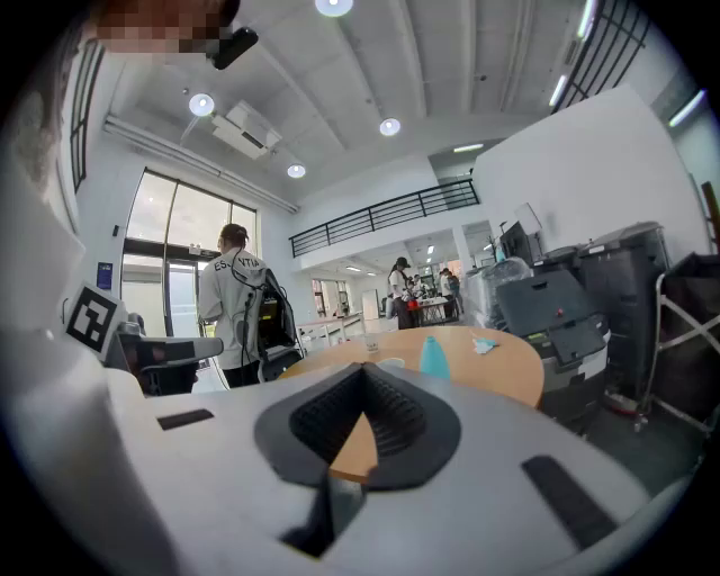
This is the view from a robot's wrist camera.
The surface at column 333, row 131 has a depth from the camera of 3573 mm.
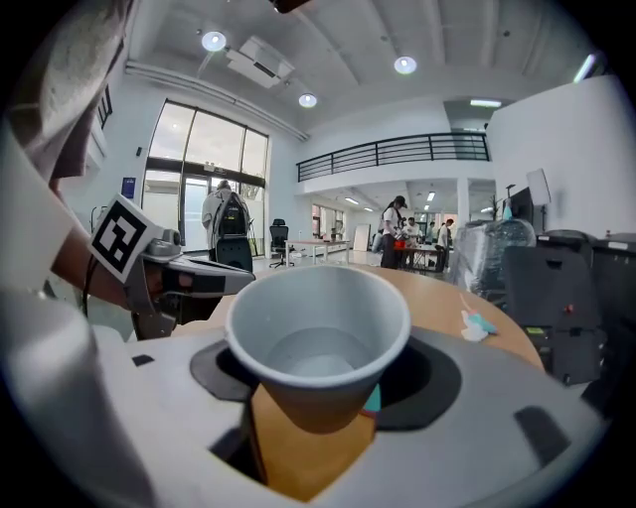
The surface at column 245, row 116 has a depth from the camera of 3362 mm.
